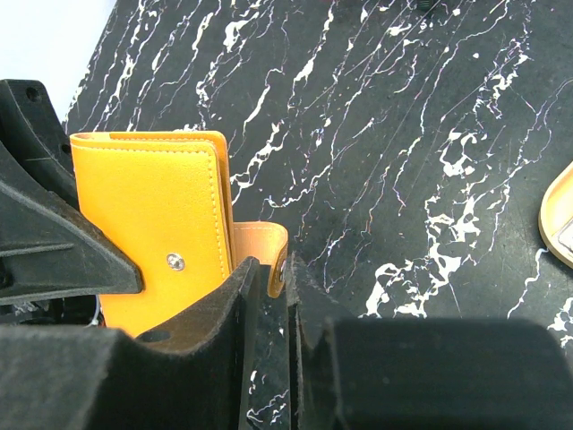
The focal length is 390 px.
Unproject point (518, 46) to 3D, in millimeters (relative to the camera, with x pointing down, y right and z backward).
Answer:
(-143, 197, -325)

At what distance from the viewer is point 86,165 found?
6.41 inches

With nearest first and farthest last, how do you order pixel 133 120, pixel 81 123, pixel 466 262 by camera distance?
pixel 466 262 < pixel 133 120 < pixel 81 123

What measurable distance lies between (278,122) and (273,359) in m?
0.253

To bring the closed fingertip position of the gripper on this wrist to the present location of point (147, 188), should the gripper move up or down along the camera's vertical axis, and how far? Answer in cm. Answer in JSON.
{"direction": "up", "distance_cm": 3.0}

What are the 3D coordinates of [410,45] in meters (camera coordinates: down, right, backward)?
(-0.163, 0.119, -0.371)

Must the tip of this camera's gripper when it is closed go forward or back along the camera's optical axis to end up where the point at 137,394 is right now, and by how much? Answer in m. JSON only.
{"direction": "back", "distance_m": 0.110}

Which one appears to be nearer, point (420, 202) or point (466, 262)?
point (466, 262)

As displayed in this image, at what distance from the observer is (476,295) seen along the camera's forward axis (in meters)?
0.315

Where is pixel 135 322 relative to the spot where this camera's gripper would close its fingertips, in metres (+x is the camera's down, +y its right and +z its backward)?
(0.033, -0.066, -0.037)

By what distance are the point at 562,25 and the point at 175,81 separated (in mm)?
427

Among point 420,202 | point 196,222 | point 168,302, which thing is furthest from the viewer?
point 420,202

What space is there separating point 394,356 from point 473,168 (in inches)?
13.29

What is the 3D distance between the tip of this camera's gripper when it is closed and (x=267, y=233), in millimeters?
30

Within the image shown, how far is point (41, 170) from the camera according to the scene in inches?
7.35

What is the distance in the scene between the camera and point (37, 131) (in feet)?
0.624

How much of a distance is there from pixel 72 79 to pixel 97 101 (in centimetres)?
8.5

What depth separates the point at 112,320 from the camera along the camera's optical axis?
0.192 meters

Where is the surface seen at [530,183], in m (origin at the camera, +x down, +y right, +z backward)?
(-0.025, 0.196, -0.307)

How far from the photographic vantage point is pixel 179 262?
0.164 meters

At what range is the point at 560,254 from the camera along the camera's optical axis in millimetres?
271

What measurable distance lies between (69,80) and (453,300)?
2.155 feet

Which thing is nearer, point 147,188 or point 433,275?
point 147,188

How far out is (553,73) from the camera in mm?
310

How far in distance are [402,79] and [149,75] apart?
0.356m

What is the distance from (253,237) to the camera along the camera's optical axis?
17.6 centimetres

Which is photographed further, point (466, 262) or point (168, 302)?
point (466, 262)
